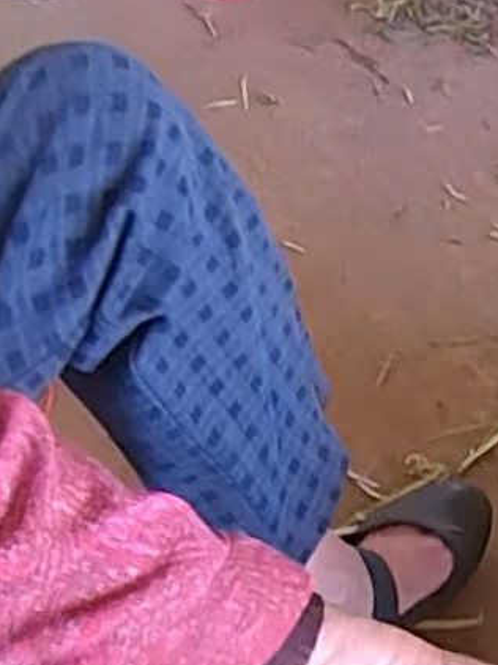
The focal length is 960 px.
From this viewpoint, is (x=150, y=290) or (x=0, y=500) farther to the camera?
(x=150, y=290)

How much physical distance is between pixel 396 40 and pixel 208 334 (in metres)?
0.95

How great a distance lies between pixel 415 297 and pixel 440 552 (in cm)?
35.2

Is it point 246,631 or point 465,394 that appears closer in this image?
point 246,631

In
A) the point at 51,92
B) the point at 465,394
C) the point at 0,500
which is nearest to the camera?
the point at 0,500

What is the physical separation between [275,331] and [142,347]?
0.12 meters

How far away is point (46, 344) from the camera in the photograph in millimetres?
451

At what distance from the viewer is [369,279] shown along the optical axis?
970mm

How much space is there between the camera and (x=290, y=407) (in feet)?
1.90

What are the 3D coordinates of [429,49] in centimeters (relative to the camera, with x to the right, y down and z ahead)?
(25.0, -39.2, 131.3)

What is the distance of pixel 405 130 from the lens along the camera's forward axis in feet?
3.86

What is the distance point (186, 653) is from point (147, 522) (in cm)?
5.0

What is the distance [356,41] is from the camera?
4.404 feet

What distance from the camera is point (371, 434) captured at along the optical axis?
2.661ft

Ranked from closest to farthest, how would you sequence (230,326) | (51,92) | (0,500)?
1. (0,500)
2. (51,92)
3. (230,326)

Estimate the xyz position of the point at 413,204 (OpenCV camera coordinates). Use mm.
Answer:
(184, -143, 1058)

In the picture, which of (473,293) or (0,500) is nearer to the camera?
(0,500)

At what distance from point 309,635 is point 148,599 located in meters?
0.07

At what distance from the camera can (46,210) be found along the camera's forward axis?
441 mm

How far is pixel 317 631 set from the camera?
376mm

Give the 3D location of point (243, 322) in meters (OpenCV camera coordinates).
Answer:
(-0.003, -0.006, 0.529)

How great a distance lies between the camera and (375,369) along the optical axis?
874 millimetres

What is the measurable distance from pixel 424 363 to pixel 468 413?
0.245ft
